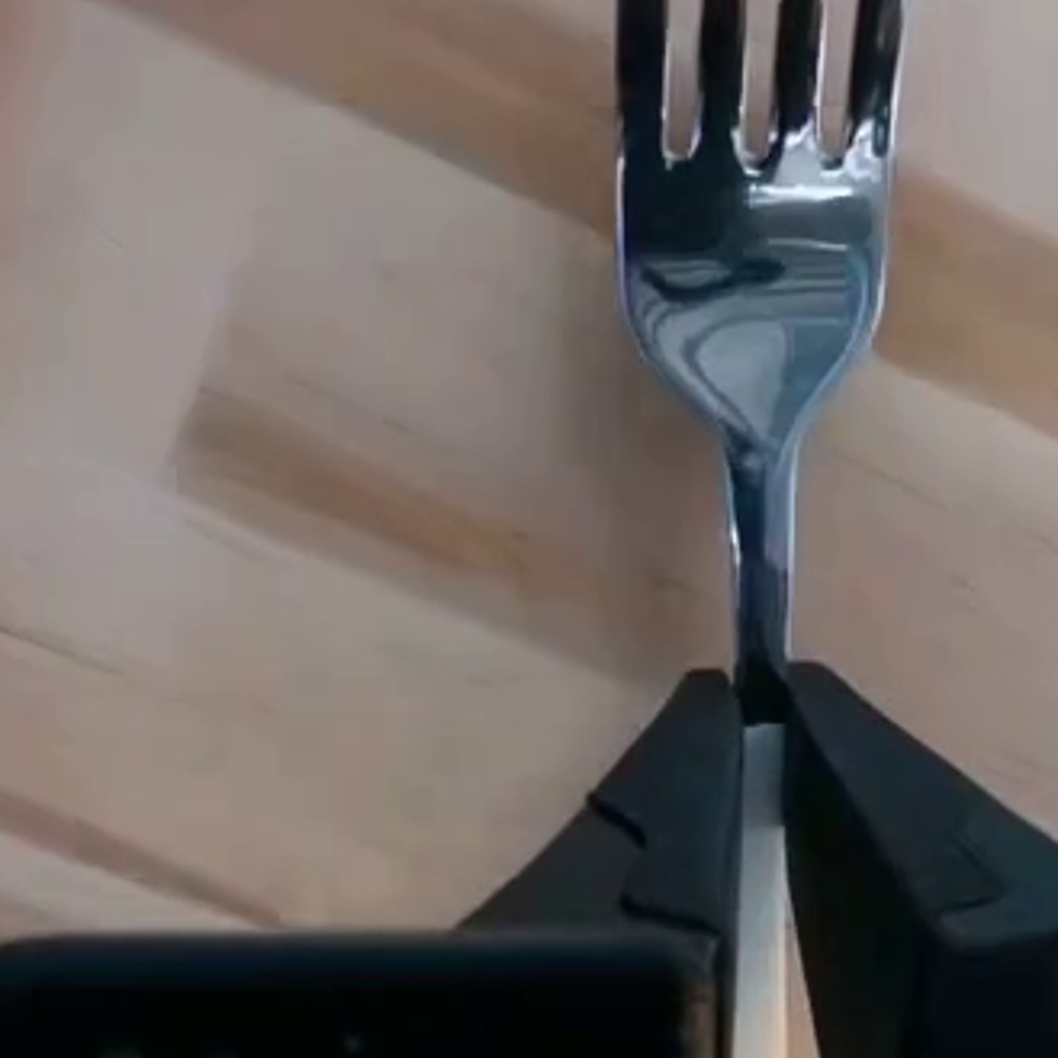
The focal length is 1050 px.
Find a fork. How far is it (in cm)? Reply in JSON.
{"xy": [750, 242], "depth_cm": 9.8}
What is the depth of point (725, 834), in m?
0.07
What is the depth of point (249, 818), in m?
0.12
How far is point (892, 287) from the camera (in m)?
0.11
